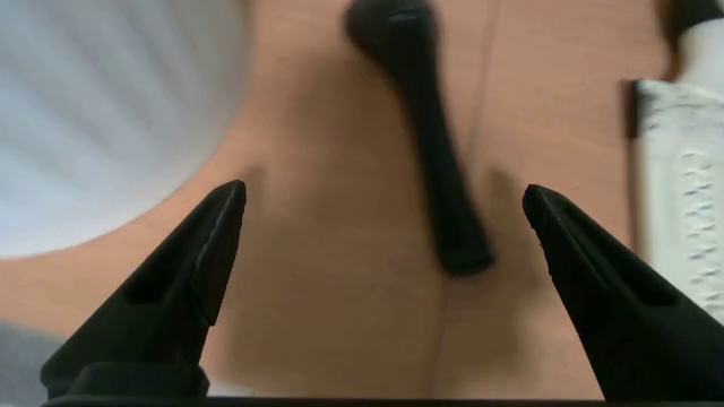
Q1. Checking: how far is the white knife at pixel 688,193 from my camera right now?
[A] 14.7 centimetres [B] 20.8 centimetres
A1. [A] 14.7 centimetres

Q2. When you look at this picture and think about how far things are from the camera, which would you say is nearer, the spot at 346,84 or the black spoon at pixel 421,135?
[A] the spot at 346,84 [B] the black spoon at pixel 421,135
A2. [B] the black spoon at pixel 421,135

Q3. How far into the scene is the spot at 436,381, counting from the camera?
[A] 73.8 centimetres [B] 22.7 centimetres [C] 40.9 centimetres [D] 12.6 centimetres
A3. [D] 12.6 centimetres

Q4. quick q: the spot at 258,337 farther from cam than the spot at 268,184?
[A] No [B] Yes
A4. [A] No

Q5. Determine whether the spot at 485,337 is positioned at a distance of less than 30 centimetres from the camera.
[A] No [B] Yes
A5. [B] Yes

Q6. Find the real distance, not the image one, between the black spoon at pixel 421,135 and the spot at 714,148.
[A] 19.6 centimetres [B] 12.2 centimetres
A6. [B] 12.2 centimetres

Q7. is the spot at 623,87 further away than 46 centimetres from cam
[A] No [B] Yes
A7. [A] No

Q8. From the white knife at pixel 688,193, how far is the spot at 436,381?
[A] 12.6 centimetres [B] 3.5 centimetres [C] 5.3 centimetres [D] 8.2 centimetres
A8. [A] 12.6 centimetres

